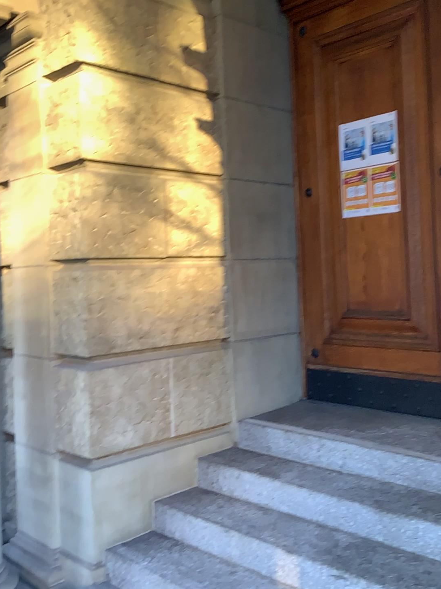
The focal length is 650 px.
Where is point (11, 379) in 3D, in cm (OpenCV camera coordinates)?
(-122, 49, 386)

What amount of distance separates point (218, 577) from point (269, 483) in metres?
0.58

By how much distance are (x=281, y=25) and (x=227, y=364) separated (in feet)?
7.63

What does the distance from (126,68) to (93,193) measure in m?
0.75

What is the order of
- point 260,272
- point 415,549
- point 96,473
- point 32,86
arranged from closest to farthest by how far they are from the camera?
point 415,549 → point 96,473 → point 32,86 → point 260,272

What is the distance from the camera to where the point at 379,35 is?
12.6 feet

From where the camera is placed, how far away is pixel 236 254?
4043mm

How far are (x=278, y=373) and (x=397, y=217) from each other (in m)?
1.29

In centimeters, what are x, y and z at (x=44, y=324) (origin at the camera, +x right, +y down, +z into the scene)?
(-96, 16, 361)

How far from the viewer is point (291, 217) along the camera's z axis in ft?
14.4

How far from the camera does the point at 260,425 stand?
3.94 m

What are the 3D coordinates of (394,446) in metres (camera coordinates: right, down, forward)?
(0.87, 0.76, 3.26)

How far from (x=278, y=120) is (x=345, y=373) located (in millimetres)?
1742

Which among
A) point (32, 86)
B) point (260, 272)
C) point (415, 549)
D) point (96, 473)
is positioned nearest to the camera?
point (415, 549)

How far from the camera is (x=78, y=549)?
11.4 feet

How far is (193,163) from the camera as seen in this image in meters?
3.85

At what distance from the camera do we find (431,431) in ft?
11.2

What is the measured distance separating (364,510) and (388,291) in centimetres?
141

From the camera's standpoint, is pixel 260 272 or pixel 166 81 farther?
pixel 260 272

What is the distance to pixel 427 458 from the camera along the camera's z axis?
3072 mm

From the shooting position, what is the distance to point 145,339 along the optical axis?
11.9 feet

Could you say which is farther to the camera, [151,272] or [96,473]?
[151,272]
